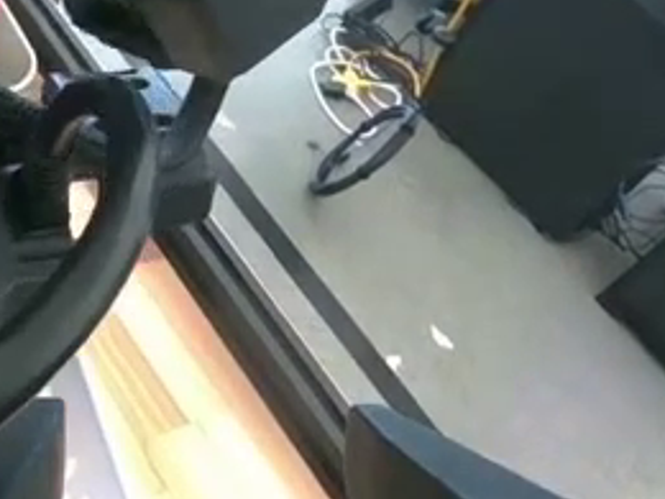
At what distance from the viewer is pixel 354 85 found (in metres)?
2.401

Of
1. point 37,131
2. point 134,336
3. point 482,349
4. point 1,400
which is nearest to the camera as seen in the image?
point 1,400

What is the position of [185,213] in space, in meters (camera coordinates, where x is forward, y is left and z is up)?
(0.220, 0.040, 0.010)

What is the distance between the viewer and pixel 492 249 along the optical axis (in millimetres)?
2237

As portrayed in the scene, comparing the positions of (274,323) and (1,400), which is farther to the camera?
(274,323)

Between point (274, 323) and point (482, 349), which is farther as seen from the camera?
point (482, 349)

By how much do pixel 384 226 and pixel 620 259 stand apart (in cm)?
79.8

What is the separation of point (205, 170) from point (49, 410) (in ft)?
0.425

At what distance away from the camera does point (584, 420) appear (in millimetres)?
1953

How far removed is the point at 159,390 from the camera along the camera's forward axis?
32.2 centimetres

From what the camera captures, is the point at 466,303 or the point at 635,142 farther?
the point at 635,142

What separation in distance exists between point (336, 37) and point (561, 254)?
35.44 inches

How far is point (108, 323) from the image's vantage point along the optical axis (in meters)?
0.332

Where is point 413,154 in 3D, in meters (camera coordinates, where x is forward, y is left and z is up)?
(2.367, -0.201, 0.254)

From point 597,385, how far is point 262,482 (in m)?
1.865

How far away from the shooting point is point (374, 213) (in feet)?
6.848

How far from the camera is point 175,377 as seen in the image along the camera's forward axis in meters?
0.331

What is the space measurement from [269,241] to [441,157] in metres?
0.782

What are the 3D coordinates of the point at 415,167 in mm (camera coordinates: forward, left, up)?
(2331, -205, 216)

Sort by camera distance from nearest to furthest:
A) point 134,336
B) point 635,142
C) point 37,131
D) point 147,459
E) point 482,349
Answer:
1. point 37,131
2. point 147,459
3. point 134,336
4. point 482,349
5. point 635,142

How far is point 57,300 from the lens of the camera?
83 millimetres

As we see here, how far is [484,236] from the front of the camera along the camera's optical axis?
2255 mm

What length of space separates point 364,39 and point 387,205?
72.2 centimetres
